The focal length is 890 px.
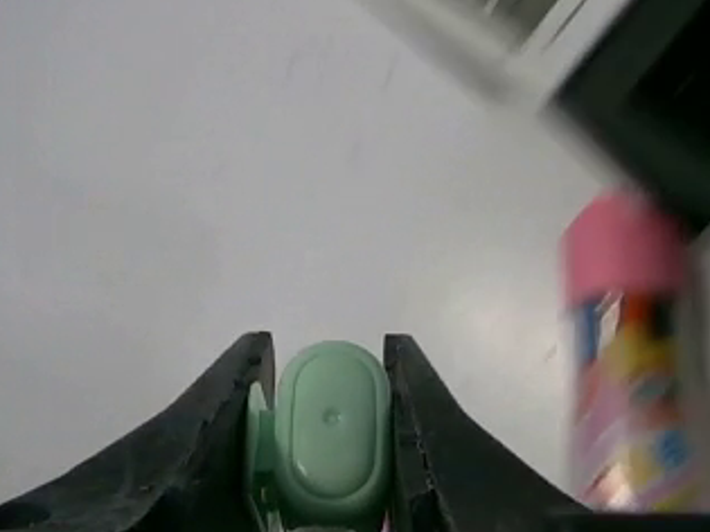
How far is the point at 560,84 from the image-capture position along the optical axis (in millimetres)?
225

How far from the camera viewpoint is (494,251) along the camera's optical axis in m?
0.368

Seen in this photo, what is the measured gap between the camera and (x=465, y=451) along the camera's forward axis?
0.309 ft

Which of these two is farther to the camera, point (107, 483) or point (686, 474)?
point (686, 474)

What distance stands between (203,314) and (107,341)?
71 millimetres

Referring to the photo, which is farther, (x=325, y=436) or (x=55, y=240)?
(x=55, y=240)

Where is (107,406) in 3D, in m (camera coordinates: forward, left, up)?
(0.474, 0.132, -0.075)

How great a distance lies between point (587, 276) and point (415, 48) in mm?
161

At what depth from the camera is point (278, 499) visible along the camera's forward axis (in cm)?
11.3

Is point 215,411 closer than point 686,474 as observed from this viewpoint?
Yes

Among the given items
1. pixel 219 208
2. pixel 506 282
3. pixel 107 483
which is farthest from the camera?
pixel 219 208

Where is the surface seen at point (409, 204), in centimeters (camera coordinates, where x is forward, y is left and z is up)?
(39.7, -2.4, 2.8)

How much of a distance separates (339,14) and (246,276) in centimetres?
14.1

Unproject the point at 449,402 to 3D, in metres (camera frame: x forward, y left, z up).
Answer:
(0.111, -0.012, -0.017)

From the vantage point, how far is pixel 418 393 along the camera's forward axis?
0.114 m

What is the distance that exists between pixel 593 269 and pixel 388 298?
0.112m

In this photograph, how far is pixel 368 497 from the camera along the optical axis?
108mm

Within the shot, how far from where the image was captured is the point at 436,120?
39.9 centimetres

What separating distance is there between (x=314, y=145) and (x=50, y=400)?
213 millimetres

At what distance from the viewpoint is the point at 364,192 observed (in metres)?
0.412

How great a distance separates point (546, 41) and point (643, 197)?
9.2 cm

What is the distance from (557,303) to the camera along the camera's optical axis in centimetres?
34.8

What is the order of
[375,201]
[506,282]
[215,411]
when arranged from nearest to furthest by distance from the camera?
[215,411], [506,282], [375,201]
